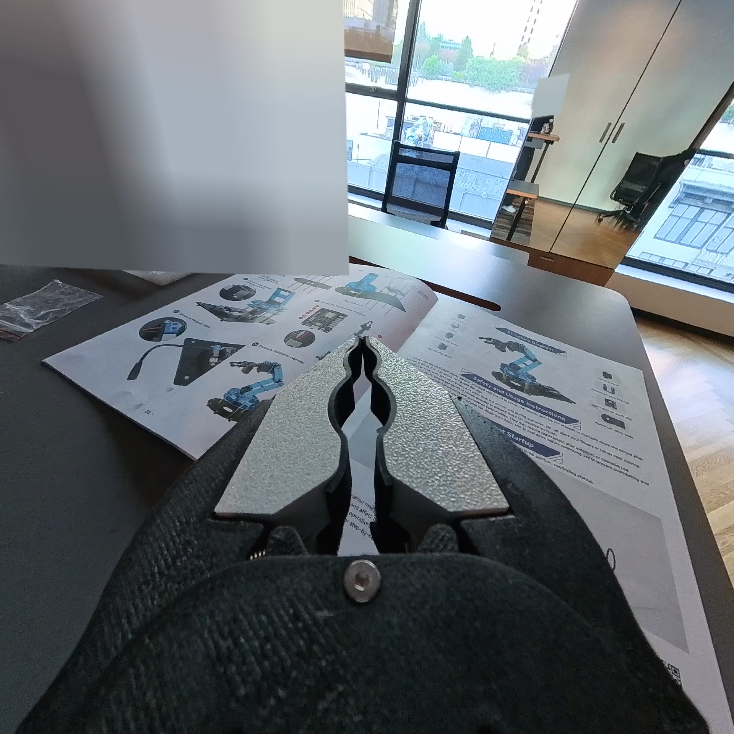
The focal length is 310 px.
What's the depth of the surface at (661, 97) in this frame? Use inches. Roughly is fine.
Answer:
Somewhere near 70 inches.
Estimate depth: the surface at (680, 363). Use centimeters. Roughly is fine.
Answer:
It's roughly 228 centimeters from the lens.
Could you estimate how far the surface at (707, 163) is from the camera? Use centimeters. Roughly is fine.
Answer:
Close to 228 centimeters.
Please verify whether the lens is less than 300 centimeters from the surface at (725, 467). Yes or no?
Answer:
Yes
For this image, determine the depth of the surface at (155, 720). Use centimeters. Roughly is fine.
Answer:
It's roughly 4 centimeters from the lens.
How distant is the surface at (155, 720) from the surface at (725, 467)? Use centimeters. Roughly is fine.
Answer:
That's roughly 248 centimeters.
